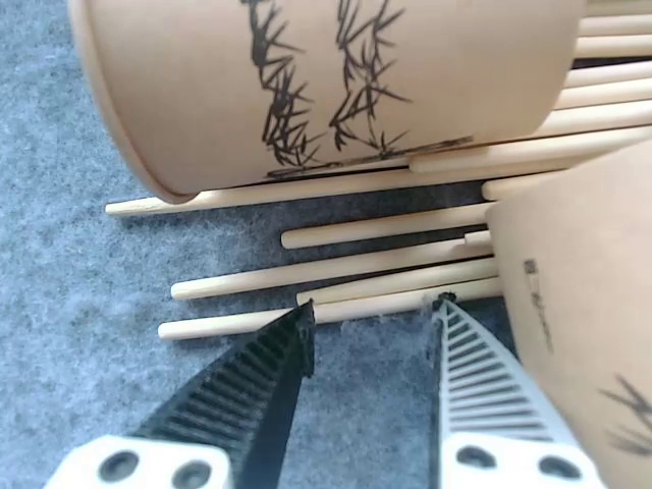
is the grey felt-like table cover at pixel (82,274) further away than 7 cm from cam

Yes

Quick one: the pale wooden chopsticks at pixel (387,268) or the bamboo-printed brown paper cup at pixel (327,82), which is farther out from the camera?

pale wooden chopsticks

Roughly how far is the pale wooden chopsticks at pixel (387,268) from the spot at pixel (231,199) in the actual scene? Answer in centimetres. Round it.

5

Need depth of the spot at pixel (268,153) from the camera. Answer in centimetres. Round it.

10

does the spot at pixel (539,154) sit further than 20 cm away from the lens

No

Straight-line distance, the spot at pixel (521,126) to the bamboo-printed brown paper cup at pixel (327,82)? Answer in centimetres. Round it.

5

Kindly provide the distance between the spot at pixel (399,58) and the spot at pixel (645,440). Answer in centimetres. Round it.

7

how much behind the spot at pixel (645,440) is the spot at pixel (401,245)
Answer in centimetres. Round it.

7

